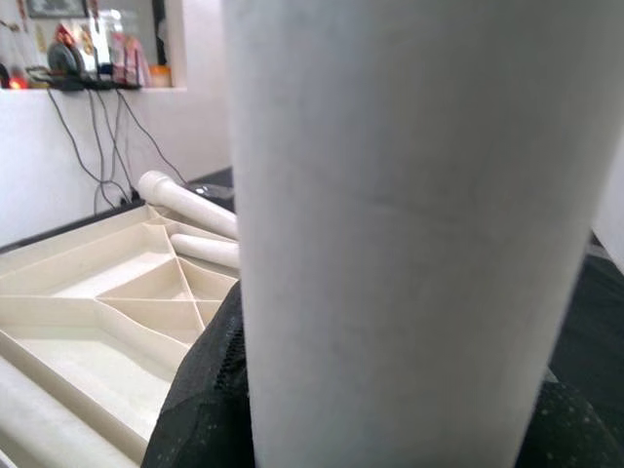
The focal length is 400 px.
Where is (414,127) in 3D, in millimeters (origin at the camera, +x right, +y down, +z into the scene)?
(11, -11, 42)

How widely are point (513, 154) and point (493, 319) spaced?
2.2 centimetres

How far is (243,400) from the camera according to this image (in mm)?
63

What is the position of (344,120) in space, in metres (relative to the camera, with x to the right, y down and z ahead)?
(0.004, -0.012, 0.043)

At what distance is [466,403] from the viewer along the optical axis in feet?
0.190

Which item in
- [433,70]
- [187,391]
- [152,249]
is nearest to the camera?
[433,70]

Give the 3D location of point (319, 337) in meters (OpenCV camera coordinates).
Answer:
(0.001, 0.015, 0.055)

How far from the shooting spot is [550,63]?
0.040 meters

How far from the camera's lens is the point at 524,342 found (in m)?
0.056

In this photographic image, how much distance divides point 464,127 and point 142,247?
44.8 centimetres

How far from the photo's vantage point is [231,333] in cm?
7.0

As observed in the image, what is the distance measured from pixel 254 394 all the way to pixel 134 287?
1.083 ft

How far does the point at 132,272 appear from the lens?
393 mm

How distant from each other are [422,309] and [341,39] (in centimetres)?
3.3

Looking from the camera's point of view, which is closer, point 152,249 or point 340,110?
point 340,110

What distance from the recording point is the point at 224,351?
6.7 cm

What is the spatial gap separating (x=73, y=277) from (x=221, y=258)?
0.138m

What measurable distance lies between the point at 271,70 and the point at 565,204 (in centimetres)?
3.8

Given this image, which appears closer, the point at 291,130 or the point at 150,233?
the point at 291,130

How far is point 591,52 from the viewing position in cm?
4.0

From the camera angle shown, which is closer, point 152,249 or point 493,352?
point 493,352

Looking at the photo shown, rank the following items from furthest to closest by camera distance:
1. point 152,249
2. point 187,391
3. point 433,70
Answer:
point 152,249, point 187,391, point 433,70

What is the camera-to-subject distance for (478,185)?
1.72 inches
